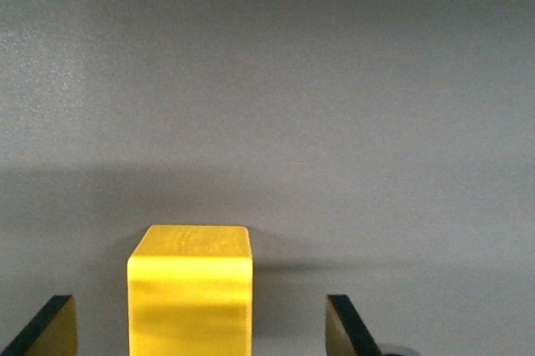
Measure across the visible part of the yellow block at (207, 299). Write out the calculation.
Real size ≈ 4.7 cm
Edge pixels: (128, 299), (252, 299)
Size in the image = 252 - 128 = 124 px
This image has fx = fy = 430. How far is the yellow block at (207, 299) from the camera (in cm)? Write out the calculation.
Depth = focal length * real size / size in the image = 430 * 4.7 / 124 = 16.3 cm
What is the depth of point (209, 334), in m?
0.164
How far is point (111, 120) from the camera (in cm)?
20.9
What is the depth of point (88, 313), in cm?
22.0
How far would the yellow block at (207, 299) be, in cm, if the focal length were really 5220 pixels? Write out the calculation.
Depth = focal length * real size / size in the image = 5220 * 4.7 / 124 = 197.9 cm
